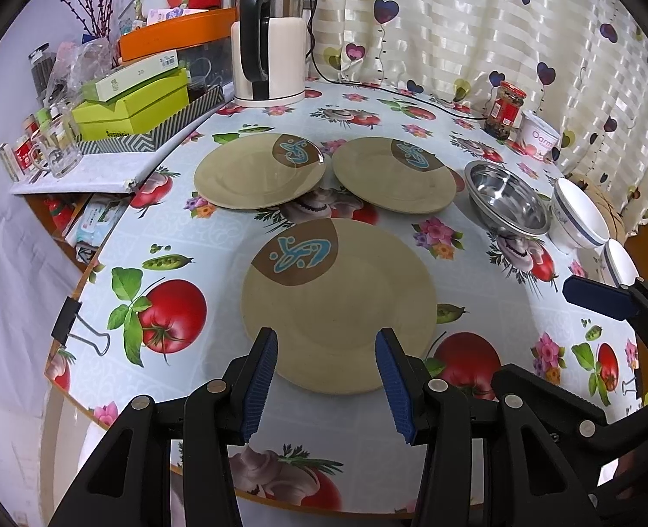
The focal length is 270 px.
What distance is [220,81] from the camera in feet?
1.643

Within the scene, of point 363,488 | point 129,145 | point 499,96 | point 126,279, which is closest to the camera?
point 363,488

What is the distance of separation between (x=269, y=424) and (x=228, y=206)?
7.43 inches

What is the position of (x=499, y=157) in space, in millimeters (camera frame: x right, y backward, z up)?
(328, -389, 201)

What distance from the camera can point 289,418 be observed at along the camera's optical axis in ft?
0.495

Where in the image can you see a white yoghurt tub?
(540,139)

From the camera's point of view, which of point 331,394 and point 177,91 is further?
point 177,91

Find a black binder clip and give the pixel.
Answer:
[73, 323]

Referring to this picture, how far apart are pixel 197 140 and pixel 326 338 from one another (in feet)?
1.135

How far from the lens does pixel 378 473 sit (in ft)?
0.424

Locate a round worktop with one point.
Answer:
(222, 220)

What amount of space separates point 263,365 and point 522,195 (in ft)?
1.165

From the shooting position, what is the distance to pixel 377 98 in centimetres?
48.7

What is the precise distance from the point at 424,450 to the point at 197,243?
0.254 metres

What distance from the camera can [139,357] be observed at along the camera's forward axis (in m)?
0.163

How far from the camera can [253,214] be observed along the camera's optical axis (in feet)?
0.830

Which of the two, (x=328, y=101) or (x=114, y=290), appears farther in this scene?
(x=328, y=101)

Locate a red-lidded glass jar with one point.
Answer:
(504, 110)

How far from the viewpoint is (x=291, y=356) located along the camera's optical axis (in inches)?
6.60

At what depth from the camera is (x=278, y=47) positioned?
33.1cm

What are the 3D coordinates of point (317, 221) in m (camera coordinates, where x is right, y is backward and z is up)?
(-0.006, -0.233, 0.037)
